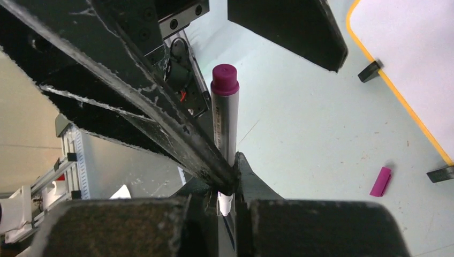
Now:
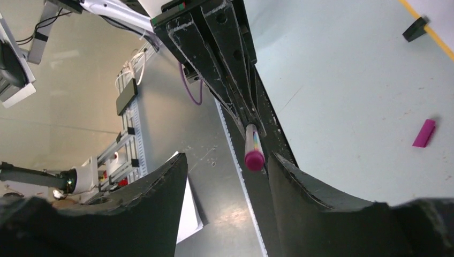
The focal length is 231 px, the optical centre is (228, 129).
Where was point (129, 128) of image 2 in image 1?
[70, 153]
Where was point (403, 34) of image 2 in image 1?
[359, 75]
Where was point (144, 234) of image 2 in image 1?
on the gripper
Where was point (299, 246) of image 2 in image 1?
on the gripper
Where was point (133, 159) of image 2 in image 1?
[73, 191]
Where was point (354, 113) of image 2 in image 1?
[312, 154]
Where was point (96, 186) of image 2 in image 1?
[28, 222]
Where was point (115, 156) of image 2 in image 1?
[53, 186]
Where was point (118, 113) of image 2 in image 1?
[57, 135]
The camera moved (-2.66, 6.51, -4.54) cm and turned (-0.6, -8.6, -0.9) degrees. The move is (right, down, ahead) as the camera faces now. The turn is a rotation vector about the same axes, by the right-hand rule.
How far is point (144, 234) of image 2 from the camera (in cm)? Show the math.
Match in image 1: it moves with the camera, so can't triangulate
Estimated depth ≈ 7.4 cm
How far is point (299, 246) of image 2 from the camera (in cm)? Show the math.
Match in image 1: it moves with the camera, so can't triangulate
Estimated depth ≈ 8.3 cm
